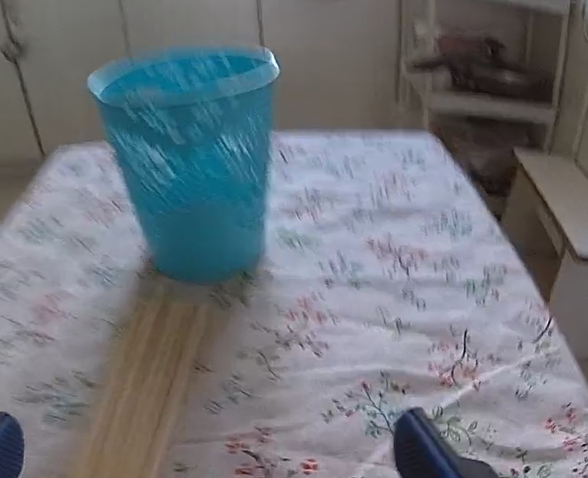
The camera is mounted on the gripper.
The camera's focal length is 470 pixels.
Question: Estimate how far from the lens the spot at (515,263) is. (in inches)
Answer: 16.3 in.

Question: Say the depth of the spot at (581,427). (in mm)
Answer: 257 mm.

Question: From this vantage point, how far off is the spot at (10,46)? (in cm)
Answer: 111.5 cm.

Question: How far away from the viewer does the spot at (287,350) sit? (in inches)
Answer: 12.6 in.

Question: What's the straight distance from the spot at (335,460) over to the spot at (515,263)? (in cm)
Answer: 27.2 cm.

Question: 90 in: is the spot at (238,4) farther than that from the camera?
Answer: No.

